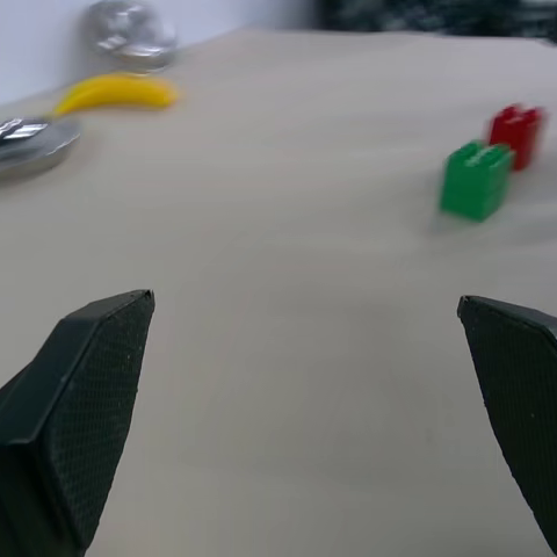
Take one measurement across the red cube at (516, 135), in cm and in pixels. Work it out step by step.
True size ≈ 4.0 cm
Endpoints: (490, 129), (537, 141)
Size in the image = √((537 - 490)² + (141 - 129)²) = 49 px
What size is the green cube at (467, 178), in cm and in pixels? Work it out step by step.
True size ≈ 4.5 cm
Endpoints: (445, 174), (507, 186)
Size in the image = √((507 - 445)² + (186 - 174)²) = 63 px
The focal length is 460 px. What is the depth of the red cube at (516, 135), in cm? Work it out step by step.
Depth = focal length × true size / size in the image = 460 × 4.0 / 49 = 37.6 cm
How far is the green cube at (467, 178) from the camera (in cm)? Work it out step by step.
Depth = focal length × true size / size in the image = 460 × 4.5 / 63 = 32.9 cm
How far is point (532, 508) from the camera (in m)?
0.074
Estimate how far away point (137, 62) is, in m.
0.736
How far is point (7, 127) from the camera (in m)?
0.487
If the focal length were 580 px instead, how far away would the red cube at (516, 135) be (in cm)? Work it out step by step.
Depth = focal length × true size / size in the image = 580 × 4.0 / 49 = 47.3 cm
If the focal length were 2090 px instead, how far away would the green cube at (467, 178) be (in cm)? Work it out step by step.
Depth = focal length × true size / size in the image = 2090 × 4.5 / 63 = 149.3 cm
